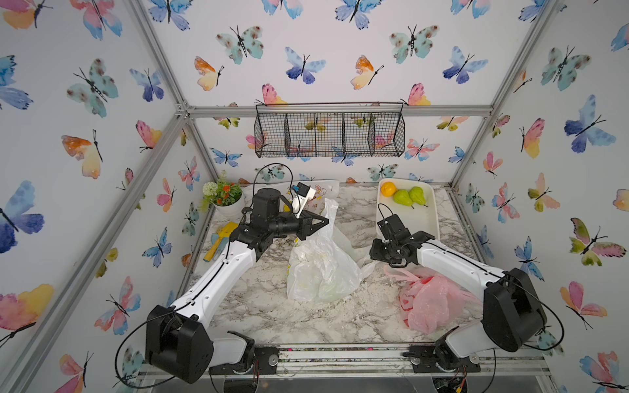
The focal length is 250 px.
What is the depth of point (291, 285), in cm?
85.3
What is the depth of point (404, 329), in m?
0.812
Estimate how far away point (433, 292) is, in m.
0.752
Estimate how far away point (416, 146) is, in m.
1.108
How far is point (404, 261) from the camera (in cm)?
97.1
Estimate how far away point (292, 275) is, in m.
0.863
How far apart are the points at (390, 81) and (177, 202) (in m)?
0.917
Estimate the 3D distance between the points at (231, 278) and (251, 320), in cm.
42.5
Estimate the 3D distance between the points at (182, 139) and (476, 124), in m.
1.191
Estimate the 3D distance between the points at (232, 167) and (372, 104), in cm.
70.1
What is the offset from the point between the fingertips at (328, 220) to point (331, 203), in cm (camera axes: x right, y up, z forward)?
0.9, 5.1, 3.7
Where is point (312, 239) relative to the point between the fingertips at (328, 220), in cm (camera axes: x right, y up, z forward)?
-5.0, -5.9, 2.7
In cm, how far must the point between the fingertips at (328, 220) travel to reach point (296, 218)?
10.8
